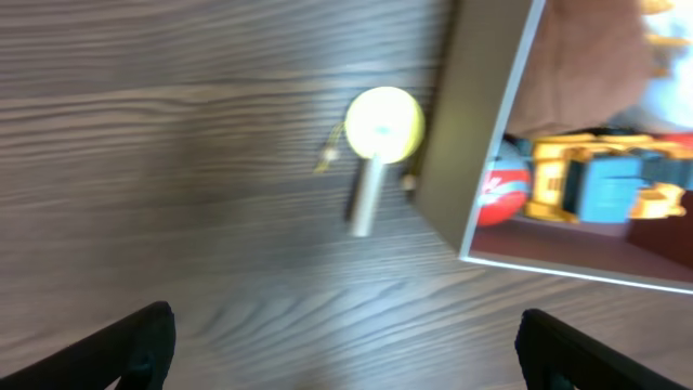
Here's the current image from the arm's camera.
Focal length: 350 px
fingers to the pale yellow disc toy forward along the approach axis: 15.9 centimetres
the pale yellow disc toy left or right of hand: right
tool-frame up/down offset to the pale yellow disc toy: up 1.3 centimetres
